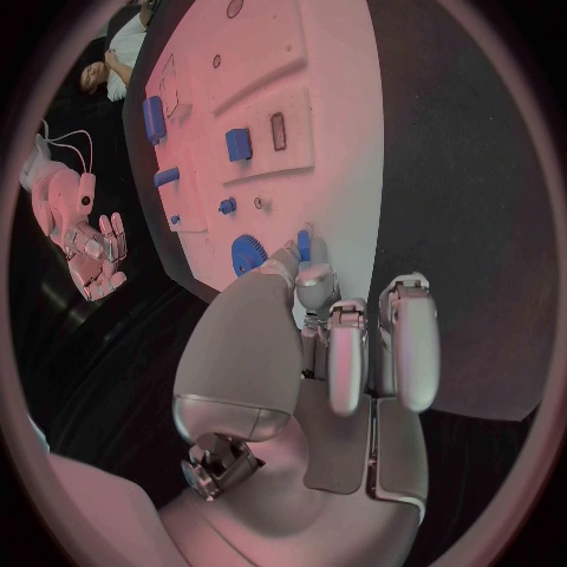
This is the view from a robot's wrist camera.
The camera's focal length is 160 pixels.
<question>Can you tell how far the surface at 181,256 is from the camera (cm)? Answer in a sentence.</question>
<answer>From the viewpoint of this photo, the surface at 181,256 is 35.6 cm away.</answer>
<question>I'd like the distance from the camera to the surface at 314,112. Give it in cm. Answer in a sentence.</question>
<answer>The photo places the surface at 314,112 at a depth of 9.1 cm.</answer>
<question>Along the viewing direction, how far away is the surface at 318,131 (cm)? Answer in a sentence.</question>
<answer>The estimated depth of the surface at 318,131 from the camera is 9.8 cm.</answer>
